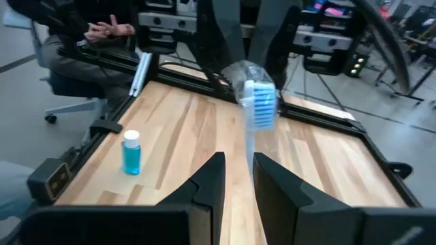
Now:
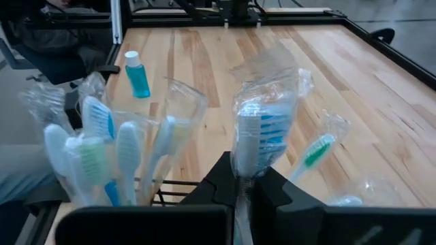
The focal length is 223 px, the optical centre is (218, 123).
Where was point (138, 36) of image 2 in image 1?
[156, 92]
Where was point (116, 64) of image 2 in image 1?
[120, 122]
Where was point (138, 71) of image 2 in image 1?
[133, 152]
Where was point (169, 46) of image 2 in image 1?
[182, 114]
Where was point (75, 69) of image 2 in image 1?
[92, 89]
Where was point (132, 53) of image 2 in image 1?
[133, 134]
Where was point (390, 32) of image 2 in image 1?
[407, 168]
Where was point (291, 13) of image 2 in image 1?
[312, 112]
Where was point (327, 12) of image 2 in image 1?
[348, 121]
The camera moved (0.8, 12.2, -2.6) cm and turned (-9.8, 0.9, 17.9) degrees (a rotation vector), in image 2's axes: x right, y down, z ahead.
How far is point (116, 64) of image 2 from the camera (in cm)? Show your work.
Same point in image 1: (120, 122)
Lens distortion: small
Corrected for the turn = (120, 122) rotated by (9.8, -0.9, -17.9) degrees = (114, 115)
Disparity in y = 115 - 64 = 51 px
Pixels from centre = 115 - 123 = -8 px
Depth = (focal length * move down - pixels from centre * move ahead) / disparity = (223 * 12.2 - (-8) * (-2.6)) / 51 = (2720.6 - 20.8) / 51 = 2699.8 / 51 = 52.9 cm
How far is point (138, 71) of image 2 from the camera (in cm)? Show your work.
Same point in image 1: (133, 152)
Lens distortion: small
Corrected for the turn = (133, 152) rotated by (9.8, -0.9, -17.9) degrees = (138, 139)
Disparity in y = 139 - 71 = 68 px
Pixels from centre = 139 - 123 = 16 px
Depth = (focal length * move down - pixels from centre * move ahead) / disparity = (223 * 12.2 - 16 * (-2.6)) / 68 = (2720.6 - (-41.6)) / 68 = 2762.2 / 68 = 40.6 cm
